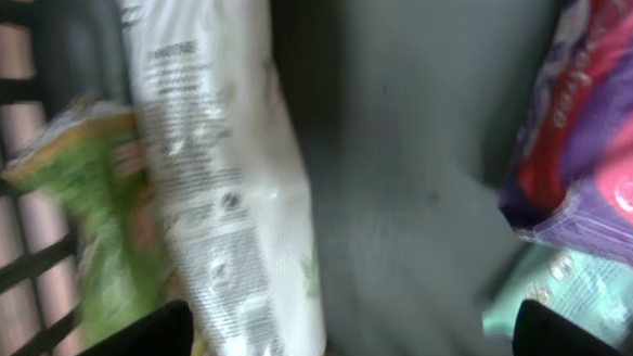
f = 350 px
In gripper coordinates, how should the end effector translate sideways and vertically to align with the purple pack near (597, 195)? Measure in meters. right 0.085 m, up 0.021 m
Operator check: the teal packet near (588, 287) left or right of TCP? right
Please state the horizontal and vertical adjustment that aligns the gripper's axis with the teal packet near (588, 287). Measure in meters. right 0.123 m, down 0.048 m
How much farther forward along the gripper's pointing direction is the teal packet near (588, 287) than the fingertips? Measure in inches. approximately 2.7 in
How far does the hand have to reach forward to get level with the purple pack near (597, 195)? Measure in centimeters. approximately 3.5 cm
